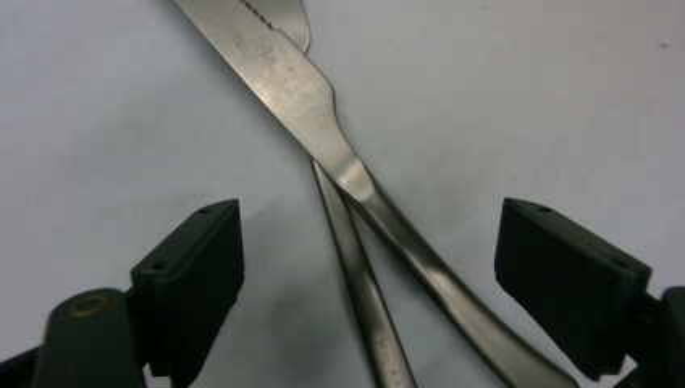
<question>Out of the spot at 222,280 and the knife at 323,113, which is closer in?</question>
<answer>The spot at 222,280.</answer>
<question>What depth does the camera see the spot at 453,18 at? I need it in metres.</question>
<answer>0.127 metres.</answer>
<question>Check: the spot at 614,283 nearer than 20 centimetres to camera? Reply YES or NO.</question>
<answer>YES.</answer>
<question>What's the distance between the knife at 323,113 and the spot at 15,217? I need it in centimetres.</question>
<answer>9.9 centimetres.</answer>
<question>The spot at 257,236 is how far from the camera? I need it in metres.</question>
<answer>0.115 metres.</answer>
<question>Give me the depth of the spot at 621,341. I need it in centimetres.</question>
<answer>6.5 centimetres.</answer>
